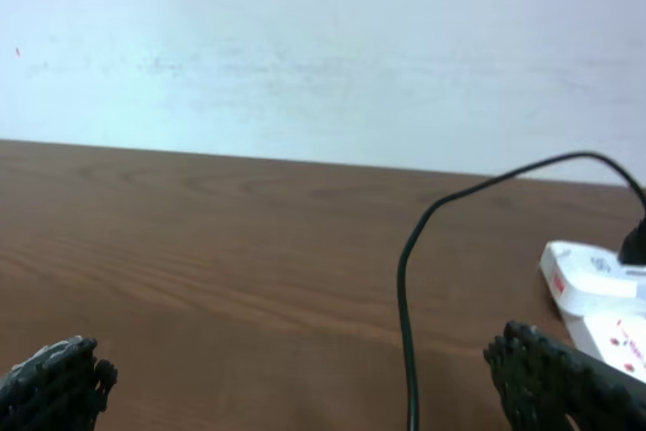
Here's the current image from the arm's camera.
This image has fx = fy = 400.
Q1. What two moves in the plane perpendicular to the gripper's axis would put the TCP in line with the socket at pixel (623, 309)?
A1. 245 millimetres to the right / 106 millimetres down

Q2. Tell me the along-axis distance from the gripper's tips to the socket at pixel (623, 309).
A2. 165 millimetres

